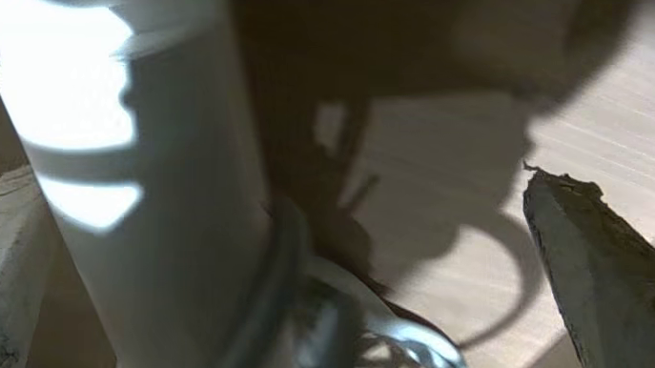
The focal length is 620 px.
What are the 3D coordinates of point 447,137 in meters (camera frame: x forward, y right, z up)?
(0.148, 0.027, 0.011)

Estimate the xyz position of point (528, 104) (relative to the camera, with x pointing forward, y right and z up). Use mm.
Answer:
(147, 45, 18)

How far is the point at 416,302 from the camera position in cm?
18.3

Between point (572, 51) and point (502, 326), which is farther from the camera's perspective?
point (502, 326)

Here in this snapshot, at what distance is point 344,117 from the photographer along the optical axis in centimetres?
14.0

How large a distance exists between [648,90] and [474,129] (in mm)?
40

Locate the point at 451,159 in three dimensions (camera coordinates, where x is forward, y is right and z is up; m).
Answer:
(0.153, 0.029, 0.006)

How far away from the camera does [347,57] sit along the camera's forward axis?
0.131 meters

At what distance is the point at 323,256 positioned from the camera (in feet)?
0.543

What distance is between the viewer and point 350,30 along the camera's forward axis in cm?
12.7

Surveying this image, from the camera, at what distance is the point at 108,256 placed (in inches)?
3.56

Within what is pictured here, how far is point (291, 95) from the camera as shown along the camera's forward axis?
0.134m

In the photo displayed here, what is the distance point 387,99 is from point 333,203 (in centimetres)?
3.0

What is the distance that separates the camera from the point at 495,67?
13.9cm

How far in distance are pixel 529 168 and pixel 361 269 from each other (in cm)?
5.0

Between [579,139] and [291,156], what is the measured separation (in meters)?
0.070

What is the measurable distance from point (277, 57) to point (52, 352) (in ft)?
0.358

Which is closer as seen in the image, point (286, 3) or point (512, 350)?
point (286, 3)

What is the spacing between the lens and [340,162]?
147mm
